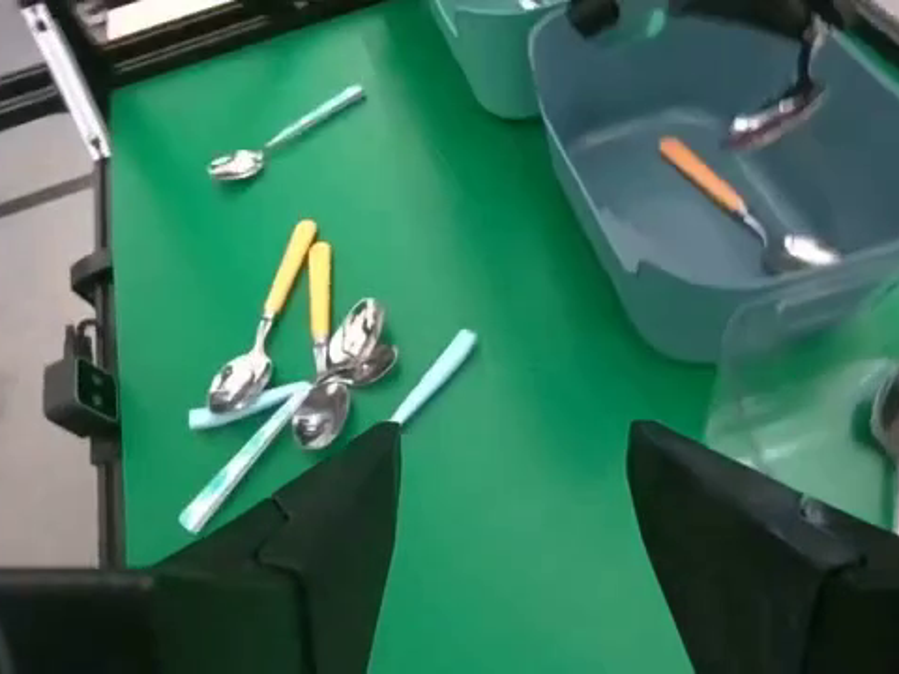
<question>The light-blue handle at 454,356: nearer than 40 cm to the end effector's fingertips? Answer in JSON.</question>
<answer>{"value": true}</answer>
